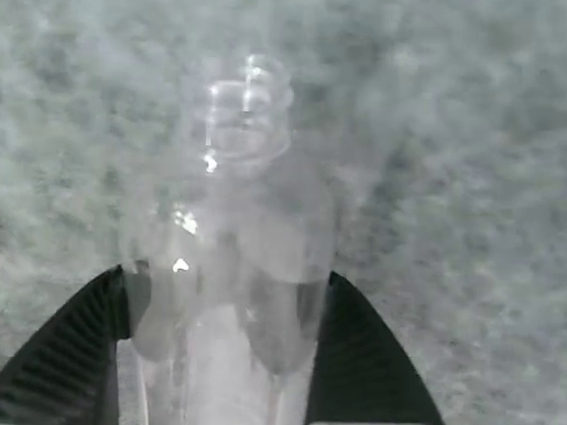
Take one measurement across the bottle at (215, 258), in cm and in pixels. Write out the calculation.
Actual span ≈ 5.1 cm
Endpoints: (126, 258), (331, 258)
Span in the image = 331 - 126 = 205 px
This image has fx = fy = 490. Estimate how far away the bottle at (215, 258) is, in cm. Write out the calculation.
Depth = focal length · actual span / span in the image = 490 · 5.1 / 205 = 12.2 cm
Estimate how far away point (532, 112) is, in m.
0.10
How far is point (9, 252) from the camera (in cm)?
14.6
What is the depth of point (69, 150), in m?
0.12
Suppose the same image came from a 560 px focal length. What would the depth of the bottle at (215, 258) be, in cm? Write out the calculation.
Depth = focal length · actual span / span in the image = 560 · 5.1 / 205 = 13.9 cm
